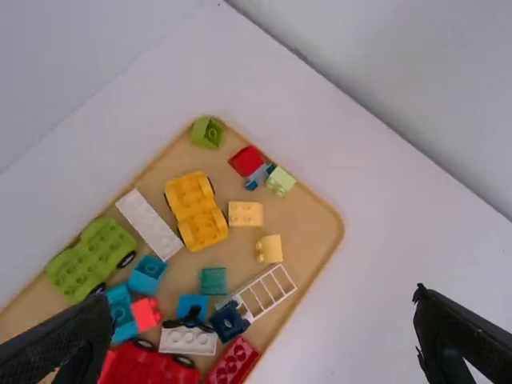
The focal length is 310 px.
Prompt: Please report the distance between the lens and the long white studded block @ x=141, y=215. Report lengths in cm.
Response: The camera is 39.0 centimetres from the long white studded block @ x=141, y=215.

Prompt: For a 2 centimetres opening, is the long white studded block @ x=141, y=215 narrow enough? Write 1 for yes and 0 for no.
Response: 0

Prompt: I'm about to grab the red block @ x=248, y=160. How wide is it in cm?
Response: That'd be about 4.0 centimetres.

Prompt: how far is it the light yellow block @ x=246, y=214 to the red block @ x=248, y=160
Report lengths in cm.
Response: Roughly 7.2 centimetres.

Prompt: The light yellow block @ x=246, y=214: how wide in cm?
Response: Best guess: 4.5 centimetres.

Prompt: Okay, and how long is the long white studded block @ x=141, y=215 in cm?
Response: Roughly 9.7 centimetres at its longest.

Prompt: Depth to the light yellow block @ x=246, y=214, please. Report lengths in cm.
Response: Its depth is about 40.5 centimetres.

